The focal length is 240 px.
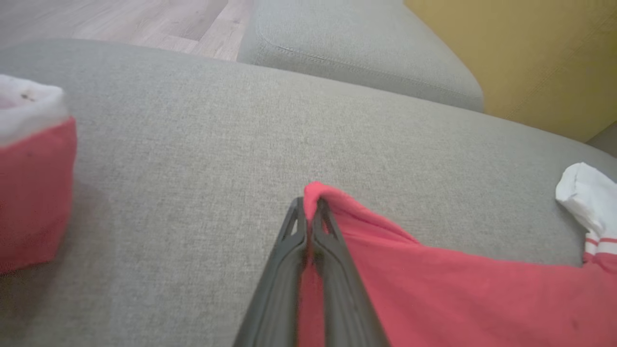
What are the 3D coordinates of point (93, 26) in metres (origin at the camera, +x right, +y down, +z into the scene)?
(-0.901, -0.654, 0.916)

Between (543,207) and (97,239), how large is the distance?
348 millimetres

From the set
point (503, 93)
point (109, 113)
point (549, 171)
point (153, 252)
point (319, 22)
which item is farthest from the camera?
point (503, 93)

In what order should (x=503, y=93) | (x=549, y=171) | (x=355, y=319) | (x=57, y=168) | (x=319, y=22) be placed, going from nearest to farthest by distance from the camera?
(x=355, y=319) → (x=57, y=168) → (x=549, y=171) → (x=319, y=22) → (x=503, y=93)

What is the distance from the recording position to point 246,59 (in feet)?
1.473

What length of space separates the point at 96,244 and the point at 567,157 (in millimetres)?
530

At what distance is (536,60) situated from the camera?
1.587 feet

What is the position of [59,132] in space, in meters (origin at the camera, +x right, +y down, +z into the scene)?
(-0.103, -0.021, 0.091)

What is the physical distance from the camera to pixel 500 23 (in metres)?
0.574

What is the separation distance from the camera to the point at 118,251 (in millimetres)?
114

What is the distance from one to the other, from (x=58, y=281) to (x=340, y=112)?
0.768 ft

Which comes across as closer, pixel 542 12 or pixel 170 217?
pixel 170 217

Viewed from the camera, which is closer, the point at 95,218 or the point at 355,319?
the point at 355,319

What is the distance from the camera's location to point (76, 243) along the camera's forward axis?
11.1cm

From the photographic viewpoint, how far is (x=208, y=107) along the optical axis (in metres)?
0.199

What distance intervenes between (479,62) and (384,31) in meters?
0.310

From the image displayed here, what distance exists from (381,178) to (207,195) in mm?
128

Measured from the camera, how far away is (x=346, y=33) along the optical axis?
47.1 centimetres

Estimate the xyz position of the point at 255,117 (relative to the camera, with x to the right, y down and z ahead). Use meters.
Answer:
(-0.047, -0.057, 0.204)

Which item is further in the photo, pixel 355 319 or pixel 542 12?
pixel 542 12

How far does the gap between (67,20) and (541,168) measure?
1582 mm

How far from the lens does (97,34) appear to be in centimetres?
88.5

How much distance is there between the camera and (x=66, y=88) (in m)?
0.180
